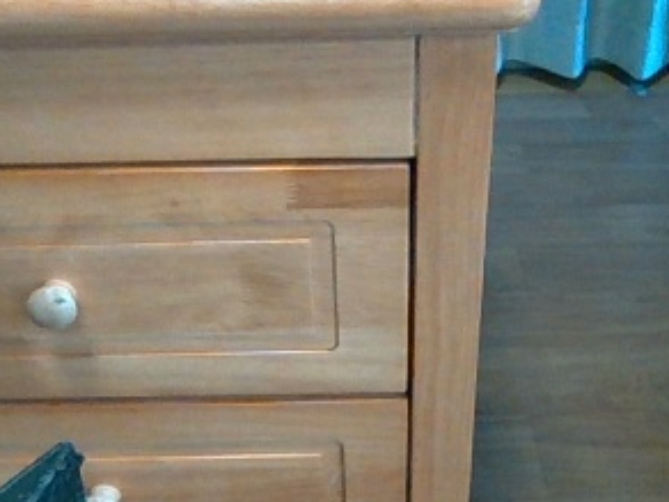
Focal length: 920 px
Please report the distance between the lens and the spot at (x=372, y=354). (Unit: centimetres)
50.8 cm
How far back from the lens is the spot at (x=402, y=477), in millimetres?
560 mm
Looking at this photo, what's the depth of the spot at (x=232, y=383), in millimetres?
519 mm
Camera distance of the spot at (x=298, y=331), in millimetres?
500 mm
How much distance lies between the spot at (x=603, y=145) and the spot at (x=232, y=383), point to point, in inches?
40.5 in
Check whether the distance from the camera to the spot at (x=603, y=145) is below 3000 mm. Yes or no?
yes
